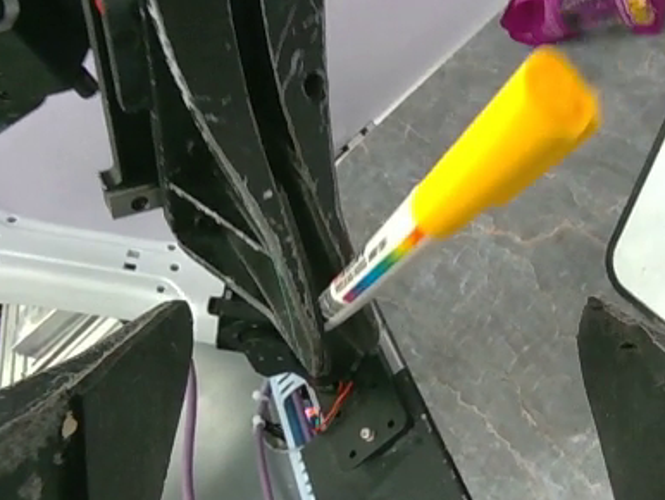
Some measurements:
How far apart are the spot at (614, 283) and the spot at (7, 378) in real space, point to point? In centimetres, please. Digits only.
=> 89.1
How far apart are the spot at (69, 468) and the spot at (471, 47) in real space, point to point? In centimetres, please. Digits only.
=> 66.5
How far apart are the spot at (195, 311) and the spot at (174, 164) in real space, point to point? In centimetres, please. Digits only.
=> 27.0
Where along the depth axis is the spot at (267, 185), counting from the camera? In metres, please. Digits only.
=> 0.193
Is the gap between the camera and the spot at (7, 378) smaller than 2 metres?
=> yes
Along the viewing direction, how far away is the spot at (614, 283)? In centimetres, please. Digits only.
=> 42.6
